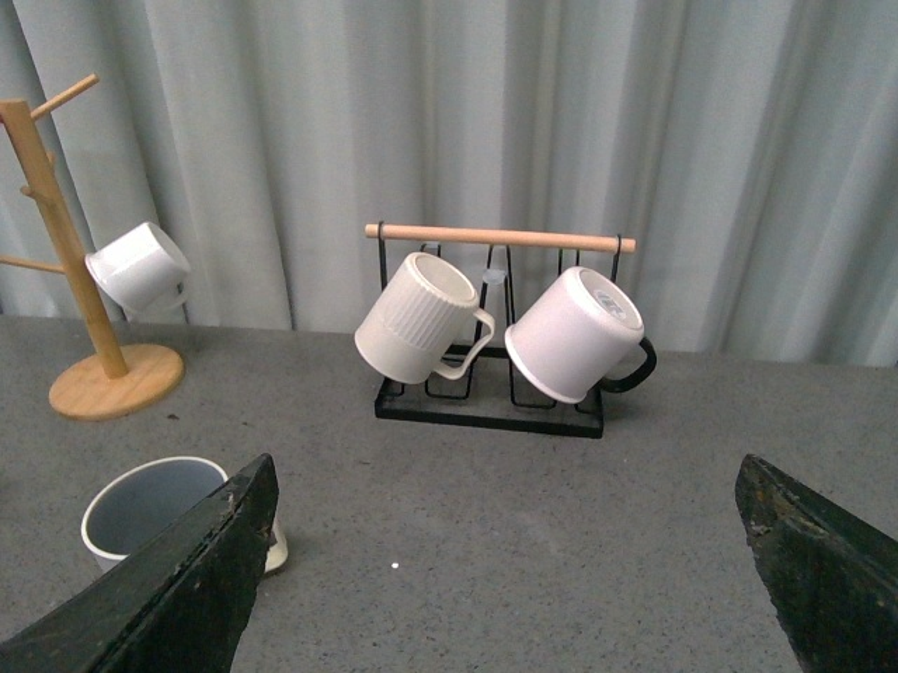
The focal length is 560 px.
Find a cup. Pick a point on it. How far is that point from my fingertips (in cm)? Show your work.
Where the fingertips would meet: at (493, 468), depth ≈ 10.0 cm
Cup: at (425, 304), depth ≈ 47.2 cm
Forward = object depth - fingertip depth = 47.2 - 10.0 = 37.2 cm
Right of the fingertips ≈ -2.8 cm
Down from the fingertips ≈ -5.5 cm
Straight-line distance = sqrt(forward^2 + right^2 + down^2) = sqrt(37.2^2 + (-2.8)^2 + (-5.5)^2) = 37.7 cm
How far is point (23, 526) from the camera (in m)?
0.444
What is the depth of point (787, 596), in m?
0.085
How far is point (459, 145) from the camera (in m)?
0.599
